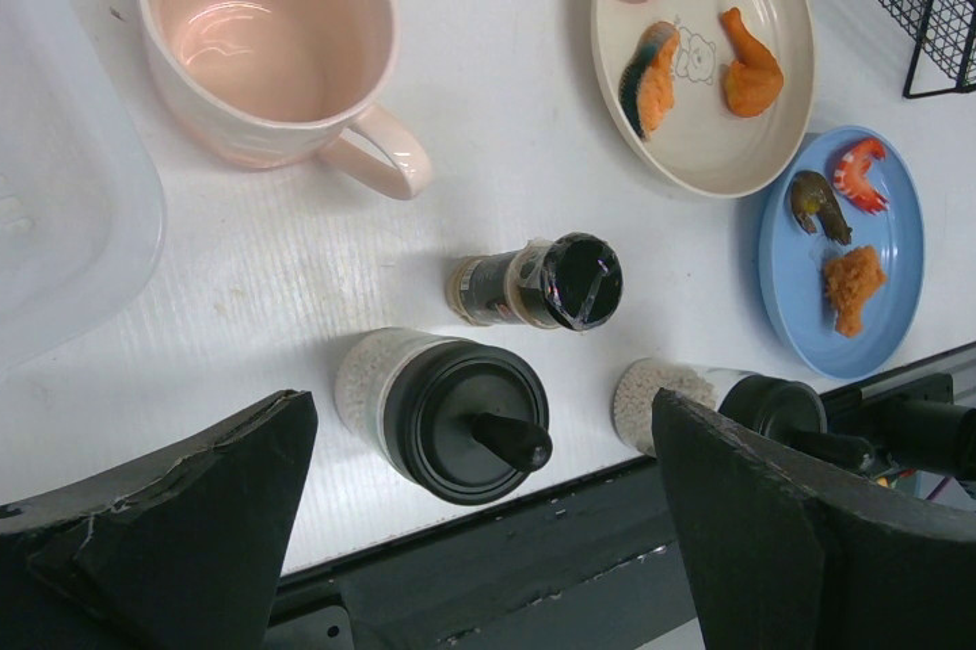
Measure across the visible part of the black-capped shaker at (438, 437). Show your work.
Real span ≈ 5.8 cm
Endpoints: (428, 491), (458, 338)
Span in the image = √((458 − 428)² + (491 − 338)²) = 156 px
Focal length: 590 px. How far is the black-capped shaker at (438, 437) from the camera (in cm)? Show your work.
Depth = focal length × real span ÷ span in the image = 590 × 5.8 ÷ 156 = 21.9 cm
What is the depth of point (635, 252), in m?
0.390
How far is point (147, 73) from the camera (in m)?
0.260
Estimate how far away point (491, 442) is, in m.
0.205
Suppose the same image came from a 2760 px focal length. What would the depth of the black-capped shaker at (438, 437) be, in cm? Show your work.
Depth = focal length × real span ÷ span in the image = 2760 × 5.8 ÷ 156 = 102.6 cm
